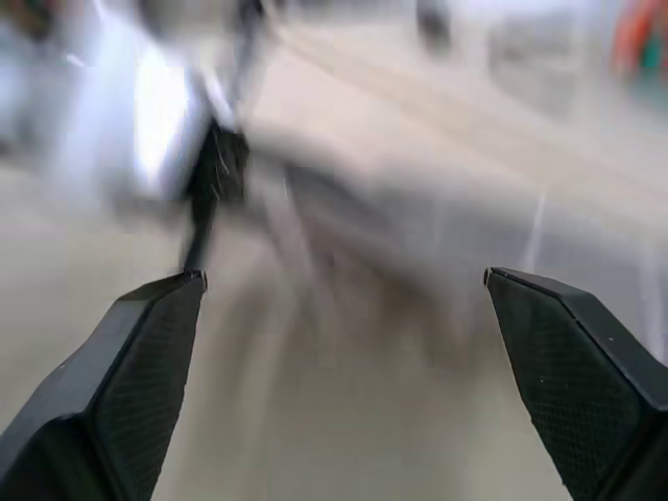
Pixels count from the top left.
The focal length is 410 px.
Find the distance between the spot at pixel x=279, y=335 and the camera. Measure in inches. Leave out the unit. 6.5
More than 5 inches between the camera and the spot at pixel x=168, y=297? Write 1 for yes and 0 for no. 0
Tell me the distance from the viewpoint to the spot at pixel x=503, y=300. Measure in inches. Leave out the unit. 3.7
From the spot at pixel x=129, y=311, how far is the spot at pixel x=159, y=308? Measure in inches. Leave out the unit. 0.2
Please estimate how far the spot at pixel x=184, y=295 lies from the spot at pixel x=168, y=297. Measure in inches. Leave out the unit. 0.4
